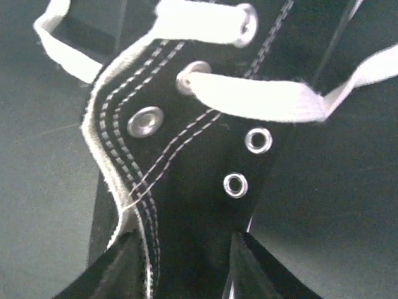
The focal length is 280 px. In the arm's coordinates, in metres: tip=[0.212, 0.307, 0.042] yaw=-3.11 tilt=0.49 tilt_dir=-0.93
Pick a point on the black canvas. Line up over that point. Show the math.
Black canvas: pixel (195, 157)
Going straight down, the gripper lands at: (185, 246)
Offset right in the picture ≈ 0.007 m
Offset up in the picture ≈ 0.032 m
Picture right, in the arm's axes = (cos(yaw), sin(yaw)) = (cos(-3.11), sin(-3.11)) = (-1.000, -0.032)
Picture up, in the arm's axes = (-sin(yaw), cos(yaw)) = (0.032, -1.000)
Move = offset right · picture right + offset up · picture up = 0.007 · (-1.000, -0.032) + 0.032 · (0.032, -1.000) = (-0.006, -0.032) m
Goal = tip + move = (0.212, 0.307) + (-0.006, -0.032) = (0.206, 0.275) m
Distance to move = √((-0.006)² + (-0.032)²) = 0.033 m
Lined up already (within 0.02 m)? 0.033 ≥ 0.02, so no
